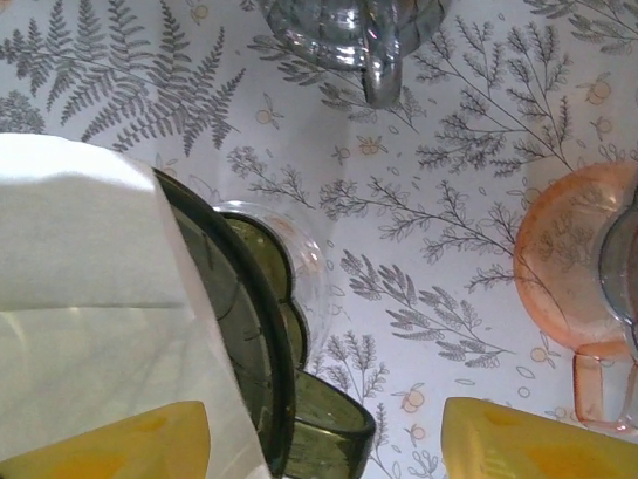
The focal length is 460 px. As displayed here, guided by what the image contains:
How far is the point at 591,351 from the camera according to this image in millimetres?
228

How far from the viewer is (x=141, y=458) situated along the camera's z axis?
0.219 feet

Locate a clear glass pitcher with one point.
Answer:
(351,14)

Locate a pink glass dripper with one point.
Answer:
(568, 275)

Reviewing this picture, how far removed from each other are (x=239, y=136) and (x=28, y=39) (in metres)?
0.15

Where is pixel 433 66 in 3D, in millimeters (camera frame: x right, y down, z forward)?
(65, -99, 261)

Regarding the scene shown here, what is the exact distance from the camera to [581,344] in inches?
9.47

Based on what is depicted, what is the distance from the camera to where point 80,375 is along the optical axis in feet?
0.41

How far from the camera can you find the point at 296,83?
26.7cm

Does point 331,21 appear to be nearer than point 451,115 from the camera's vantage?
Yes

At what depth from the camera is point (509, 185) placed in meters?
0.26

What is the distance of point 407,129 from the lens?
10.31 inches

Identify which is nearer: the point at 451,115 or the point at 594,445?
the point at 594,445

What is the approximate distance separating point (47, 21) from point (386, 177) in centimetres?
22.8

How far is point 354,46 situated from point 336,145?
5.6 cm

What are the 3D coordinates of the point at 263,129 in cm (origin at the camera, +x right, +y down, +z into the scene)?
(-3.2, -6.4, 26.9)

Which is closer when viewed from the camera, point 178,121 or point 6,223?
point 6,223

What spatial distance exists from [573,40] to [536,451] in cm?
25.8

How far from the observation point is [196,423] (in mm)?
85
